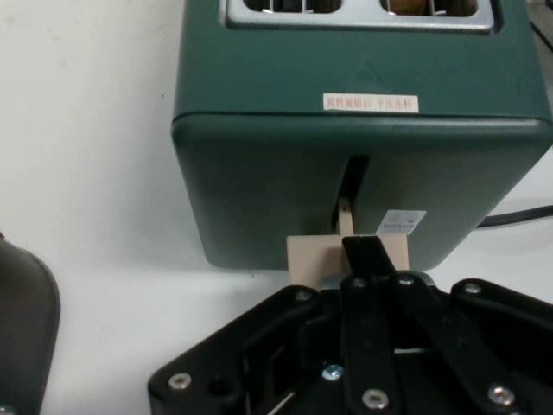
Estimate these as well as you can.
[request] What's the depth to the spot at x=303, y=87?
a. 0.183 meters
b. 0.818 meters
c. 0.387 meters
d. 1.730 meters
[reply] a.
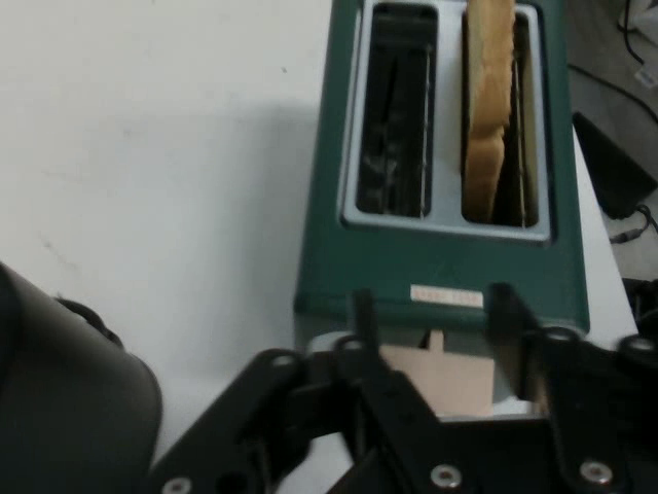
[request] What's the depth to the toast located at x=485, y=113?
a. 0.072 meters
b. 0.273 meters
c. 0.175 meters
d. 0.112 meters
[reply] b.
